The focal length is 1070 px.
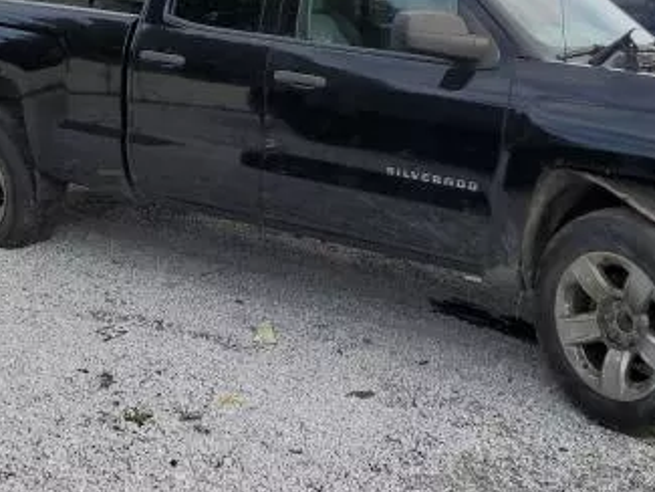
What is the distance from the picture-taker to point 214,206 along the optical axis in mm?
5051

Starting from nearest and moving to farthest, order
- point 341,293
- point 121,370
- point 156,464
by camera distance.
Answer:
point 156,464
point 121,370
point 341,293

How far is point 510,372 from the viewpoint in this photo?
14.8 feet

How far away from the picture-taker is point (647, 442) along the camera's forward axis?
3.87 metres

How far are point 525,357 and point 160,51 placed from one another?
87.3 inches

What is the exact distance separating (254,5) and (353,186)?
3.34 feet

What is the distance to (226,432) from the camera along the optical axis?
3860 millimetres

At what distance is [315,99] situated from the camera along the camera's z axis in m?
4.55

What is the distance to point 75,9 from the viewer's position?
550cm

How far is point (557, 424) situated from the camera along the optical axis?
4.01 m

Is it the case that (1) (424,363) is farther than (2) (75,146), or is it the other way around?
(2) (75,146)

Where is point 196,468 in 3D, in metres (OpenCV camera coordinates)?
(-0.42, 0.72, 3.59)

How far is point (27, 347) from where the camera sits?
15.1ft

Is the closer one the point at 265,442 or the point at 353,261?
the point at 265,442

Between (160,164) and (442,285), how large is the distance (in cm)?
163

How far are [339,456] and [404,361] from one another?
0.98 metres

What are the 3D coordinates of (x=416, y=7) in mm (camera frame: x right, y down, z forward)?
(366, -989, 4363)

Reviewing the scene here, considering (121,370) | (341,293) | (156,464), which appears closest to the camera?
(156,464)

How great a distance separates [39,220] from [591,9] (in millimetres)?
3139

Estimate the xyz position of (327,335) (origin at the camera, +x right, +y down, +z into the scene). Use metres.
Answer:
(0.00, 0.40, 4.88)

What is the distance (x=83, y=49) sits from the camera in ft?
17.6

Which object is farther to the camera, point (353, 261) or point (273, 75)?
point (353, 261)

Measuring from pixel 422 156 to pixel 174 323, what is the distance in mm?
1457
